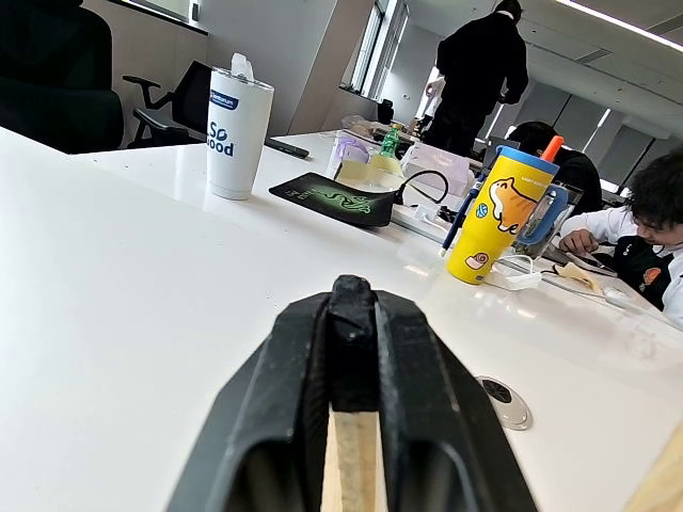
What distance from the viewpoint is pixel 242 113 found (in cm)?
44.0

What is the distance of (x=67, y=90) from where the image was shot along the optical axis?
1.073 m

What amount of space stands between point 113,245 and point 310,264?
0.202m

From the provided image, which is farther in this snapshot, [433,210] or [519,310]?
[433,210]

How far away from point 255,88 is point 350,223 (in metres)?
0.260

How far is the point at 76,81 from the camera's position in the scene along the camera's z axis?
111.9 cm

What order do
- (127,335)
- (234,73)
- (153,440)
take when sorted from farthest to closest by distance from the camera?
(234,73), (127,335), (153,440)

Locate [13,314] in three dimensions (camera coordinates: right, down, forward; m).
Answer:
(-0.222, 0.023, 0.212)

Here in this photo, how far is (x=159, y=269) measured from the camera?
11.93 inches

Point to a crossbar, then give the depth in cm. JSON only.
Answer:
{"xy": [352, 469], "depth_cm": 10.0}

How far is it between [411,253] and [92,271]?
44.2cm

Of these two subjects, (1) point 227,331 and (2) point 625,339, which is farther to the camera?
(2) point 625,339

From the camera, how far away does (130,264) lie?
0.295m

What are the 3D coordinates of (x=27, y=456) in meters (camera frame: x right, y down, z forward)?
(-0.153, 0.084, 0.151)

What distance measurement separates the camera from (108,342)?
219 mm

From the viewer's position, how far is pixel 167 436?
0.594 ft

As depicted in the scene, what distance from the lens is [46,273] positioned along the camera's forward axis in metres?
0.253

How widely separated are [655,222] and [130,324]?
1083 millimetres
